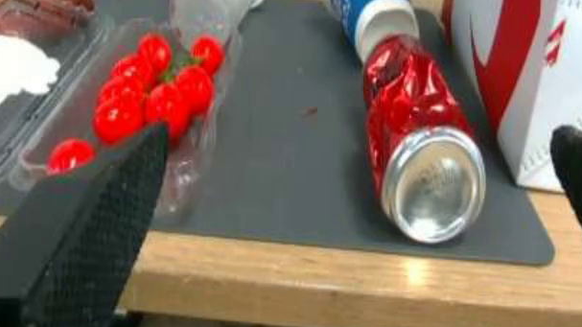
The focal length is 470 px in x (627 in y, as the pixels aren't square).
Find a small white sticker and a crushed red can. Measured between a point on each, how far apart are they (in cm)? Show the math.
Small white sticker: at (9, 67), depth ≈ 33.0 cm
Crushed red can: at (424, 153), depth ≈ 24.0 cm
Offset across the image ≈ 27.8 cm
Depth offset = 33.0 − 24.0 = 9.0 cm
Straight-line distance = √(offset across the image² + depth offset²) = √(27.8² + 9.0²) = 29.2 cm
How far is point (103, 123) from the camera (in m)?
0.294
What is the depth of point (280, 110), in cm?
37.5
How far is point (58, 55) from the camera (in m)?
0.364
